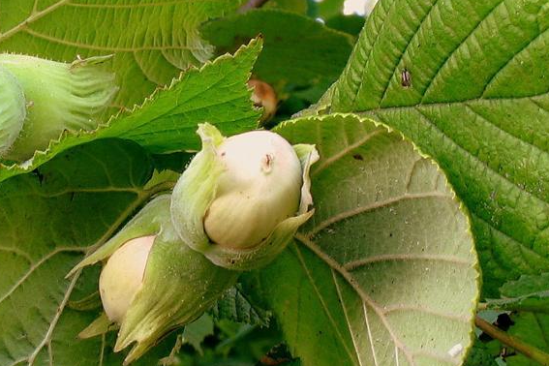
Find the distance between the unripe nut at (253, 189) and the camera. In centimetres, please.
21.1
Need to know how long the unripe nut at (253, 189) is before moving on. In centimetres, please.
1.8
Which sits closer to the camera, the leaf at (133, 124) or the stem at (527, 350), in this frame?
leaf
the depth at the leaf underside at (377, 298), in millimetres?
234
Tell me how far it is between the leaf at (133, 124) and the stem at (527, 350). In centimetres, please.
10.4
